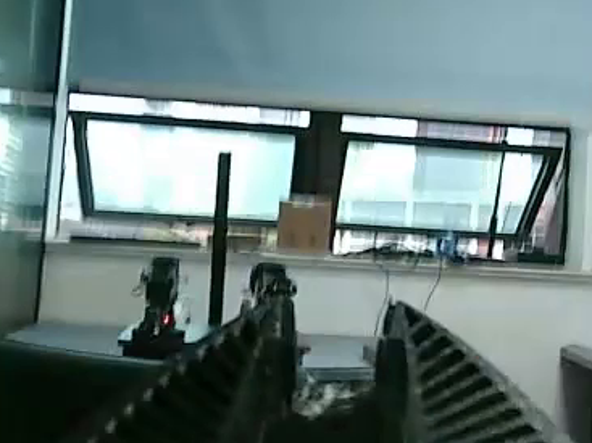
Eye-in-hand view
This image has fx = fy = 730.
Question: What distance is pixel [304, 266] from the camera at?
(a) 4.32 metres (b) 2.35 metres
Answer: b

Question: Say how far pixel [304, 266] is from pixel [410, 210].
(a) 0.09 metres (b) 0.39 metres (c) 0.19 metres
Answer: b

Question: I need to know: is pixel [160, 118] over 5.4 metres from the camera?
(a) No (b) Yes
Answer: a

